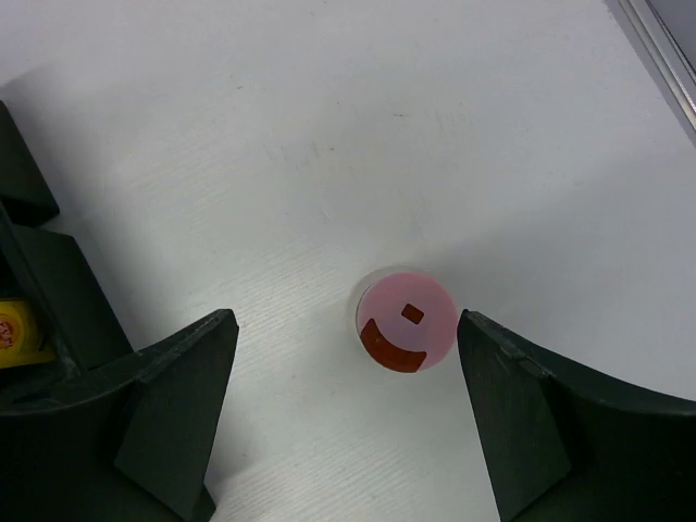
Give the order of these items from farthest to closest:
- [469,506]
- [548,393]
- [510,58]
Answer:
[510,58] → [469,506] → [548,393]

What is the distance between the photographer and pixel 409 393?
0.293m

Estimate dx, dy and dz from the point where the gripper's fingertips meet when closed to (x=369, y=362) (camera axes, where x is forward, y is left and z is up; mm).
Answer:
(147, -17, -51)

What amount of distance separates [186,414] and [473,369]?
0.082 metres

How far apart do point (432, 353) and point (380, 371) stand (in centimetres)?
10.9

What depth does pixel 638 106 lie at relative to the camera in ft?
1.008

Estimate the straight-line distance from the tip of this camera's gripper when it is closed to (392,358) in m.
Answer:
0.054

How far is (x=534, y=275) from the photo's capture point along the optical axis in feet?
0.979

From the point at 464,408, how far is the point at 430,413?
0.95 inches

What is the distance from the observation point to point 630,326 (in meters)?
0.294

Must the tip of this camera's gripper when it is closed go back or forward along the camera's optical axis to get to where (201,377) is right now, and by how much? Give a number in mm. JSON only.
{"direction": "back", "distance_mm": 34}

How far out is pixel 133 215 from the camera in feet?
1.016

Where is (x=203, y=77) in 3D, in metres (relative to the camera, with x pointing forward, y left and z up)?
(0.318, 0.105, 0.135)

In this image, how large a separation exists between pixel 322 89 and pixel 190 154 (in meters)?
0.108

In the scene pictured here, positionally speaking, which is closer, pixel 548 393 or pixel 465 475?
pixel 548 393

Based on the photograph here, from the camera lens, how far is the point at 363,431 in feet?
0.957

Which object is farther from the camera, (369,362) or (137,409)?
(369,362)

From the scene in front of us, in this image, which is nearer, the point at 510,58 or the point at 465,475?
the point at 465,475

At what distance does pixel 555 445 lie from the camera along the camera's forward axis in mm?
78

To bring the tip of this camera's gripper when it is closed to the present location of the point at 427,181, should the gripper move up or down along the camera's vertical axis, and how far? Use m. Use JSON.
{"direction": "up", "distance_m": 0.077}

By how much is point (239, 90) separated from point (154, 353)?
0.862ft

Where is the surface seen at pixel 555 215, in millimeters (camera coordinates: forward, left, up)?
(302, -149, 31)

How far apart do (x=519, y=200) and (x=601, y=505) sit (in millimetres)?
264

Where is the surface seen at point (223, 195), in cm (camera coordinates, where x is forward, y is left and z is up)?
(30.9, 8.7, 4.6)

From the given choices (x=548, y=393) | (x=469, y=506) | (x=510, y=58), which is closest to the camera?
(x=548, y=393)

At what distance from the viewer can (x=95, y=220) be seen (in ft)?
1.018

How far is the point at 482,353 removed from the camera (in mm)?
120
